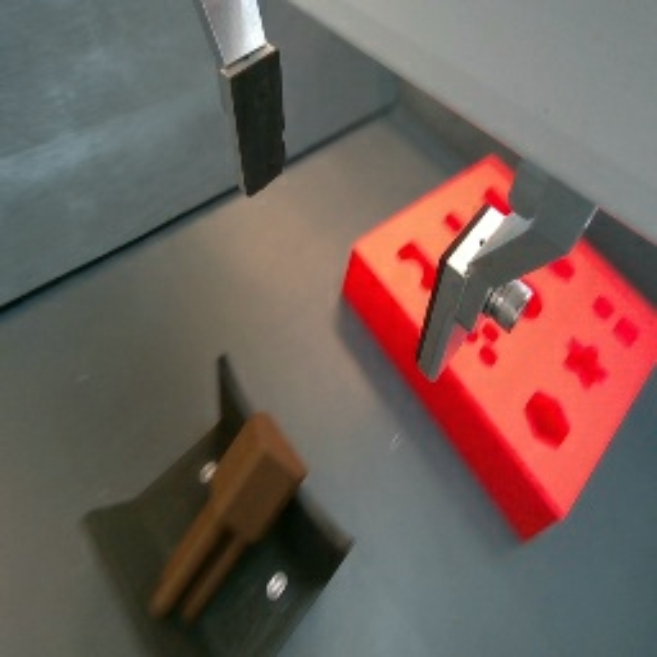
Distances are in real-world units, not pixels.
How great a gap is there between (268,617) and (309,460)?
0.292 feet

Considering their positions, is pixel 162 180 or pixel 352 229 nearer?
pixel 162 180

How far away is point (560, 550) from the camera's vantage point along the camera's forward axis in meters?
0.320

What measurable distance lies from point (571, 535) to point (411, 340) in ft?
0.582

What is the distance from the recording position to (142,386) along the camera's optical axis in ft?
1.042

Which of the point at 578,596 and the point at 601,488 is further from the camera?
the point at 601,488

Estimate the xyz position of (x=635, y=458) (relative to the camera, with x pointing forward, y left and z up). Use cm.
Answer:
(37.5, -29.7, -9.2)

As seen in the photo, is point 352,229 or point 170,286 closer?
point 170,286

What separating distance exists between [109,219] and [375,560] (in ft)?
1.037

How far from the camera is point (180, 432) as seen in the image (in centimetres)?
30.7

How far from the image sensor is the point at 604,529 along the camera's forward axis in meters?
0.335

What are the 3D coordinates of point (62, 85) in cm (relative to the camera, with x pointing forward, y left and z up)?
(33.9, 22.1, 15.5)

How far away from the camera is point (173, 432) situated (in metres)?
0.306

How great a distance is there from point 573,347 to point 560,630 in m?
0.177

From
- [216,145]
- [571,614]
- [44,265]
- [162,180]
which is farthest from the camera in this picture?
[216,145]

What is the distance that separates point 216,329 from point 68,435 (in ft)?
0.416

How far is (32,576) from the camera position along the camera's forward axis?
24.8 cm

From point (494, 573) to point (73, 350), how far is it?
0.355 meters

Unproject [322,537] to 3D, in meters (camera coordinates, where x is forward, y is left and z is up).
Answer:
(0.236, -0.001, -0.093)

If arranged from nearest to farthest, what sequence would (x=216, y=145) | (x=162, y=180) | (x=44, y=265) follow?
(x=44, y=265) → (x=162, y=180) → (x=216, y=145)

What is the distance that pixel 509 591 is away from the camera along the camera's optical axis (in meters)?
0.297

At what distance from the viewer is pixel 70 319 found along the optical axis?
332 mm

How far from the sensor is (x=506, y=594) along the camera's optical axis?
297 mm
